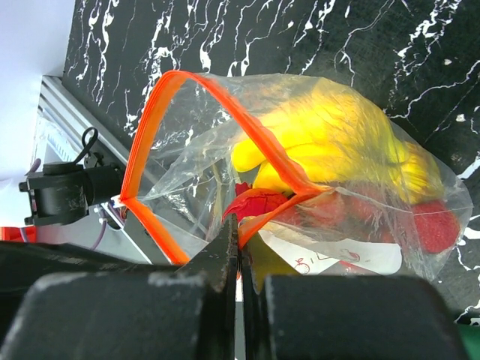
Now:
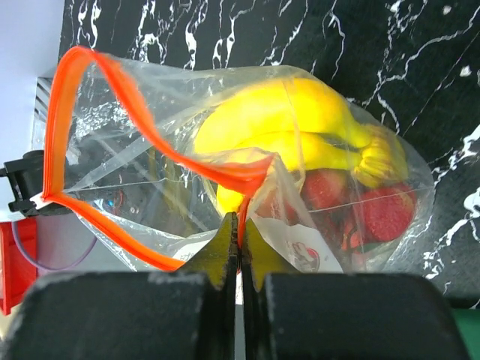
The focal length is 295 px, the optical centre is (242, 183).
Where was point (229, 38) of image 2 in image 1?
[244, 62]
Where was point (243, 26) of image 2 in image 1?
[258, 52]
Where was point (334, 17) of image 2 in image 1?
[345, 55]
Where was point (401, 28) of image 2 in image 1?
[406, 73]
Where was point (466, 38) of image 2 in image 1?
[463, 89]
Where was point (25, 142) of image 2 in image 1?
[29, 140]
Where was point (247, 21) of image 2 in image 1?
[261, 47]
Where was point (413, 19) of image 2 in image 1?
[418, 66]
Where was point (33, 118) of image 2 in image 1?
[36, 115]
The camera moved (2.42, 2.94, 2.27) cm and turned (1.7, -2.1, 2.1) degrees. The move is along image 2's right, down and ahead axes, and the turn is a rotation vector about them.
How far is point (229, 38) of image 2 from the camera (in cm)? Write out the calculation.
Match in image 1: (244, 62)
Lens distortion: small
Without the rotation = (244, 62) rotated by (-1.7, 2.1, -2.1) degrees = (251, 72)
Shift in y = 72 - 38 = 34 px
Pixels from centre = 72 - 183 = -111 px
Depth = (focal length · move down - pixels from centre · move ahead) / shift = (295 · 2.94 - (-111) · 2.27) / 34 = (867.3 - (-251.97)) / 34 = 1119.27 / 34 = 32.9 cm
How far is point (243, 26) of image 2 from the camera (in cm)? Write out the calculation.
Match in image 1: (258, 52)
Lens distortion: small
Without the rotation = (258, 52) rotated by (-1.7, 2.1, -2.1) degrees = (264, 61)
Shift in y = 61 - 26 = 35 px
Pixels from centre = 61 - 183 = -122 px
Depth = (focal length · move down - pixels from centre · move ahead) / shift = (295 · 2.94 - (-122) · 2.27) / 35 = (867.3 - (-276.94)) / 35 = 1144.24 / 35 = 32.7 cm
